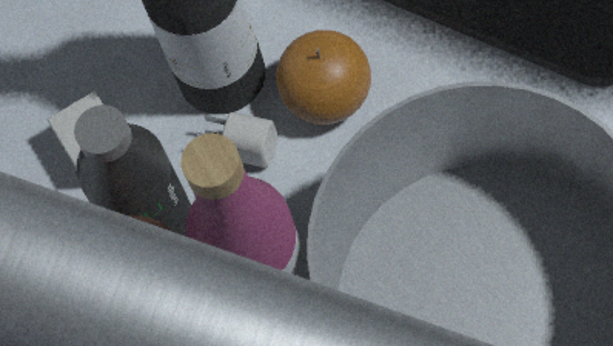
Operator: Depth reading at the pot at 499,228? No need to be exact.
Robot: That's 106 centimetres.
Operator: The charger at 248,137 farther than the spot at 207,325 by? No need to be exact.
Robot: The charger at 248,137 is 55 centimetres farther back.
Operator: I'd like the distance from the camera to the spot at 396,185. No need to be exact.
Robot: The depth is 106 centimetres.
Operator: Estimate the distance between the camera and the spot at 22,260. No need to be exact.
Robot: The camera is 52 centimetres from the spot at 22,260.
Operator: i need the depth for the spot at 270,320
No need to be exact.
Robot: The spot at 270,320 sits about 52 centimetres away.
